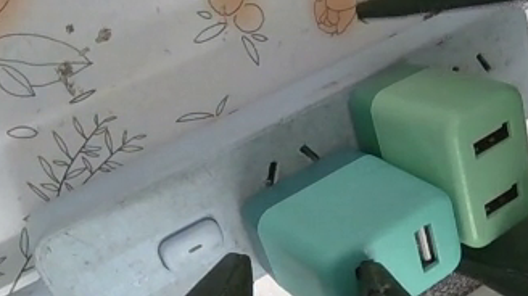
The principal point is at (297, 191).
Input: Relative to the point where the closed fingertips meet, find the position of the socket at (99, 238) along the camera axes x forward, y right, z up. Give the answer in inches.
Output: (0.5, -2.1, 0.3)
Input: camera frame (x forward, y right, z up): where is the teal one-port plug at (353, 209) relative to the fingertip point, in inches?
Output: (0.3, 0.5, 0.6)
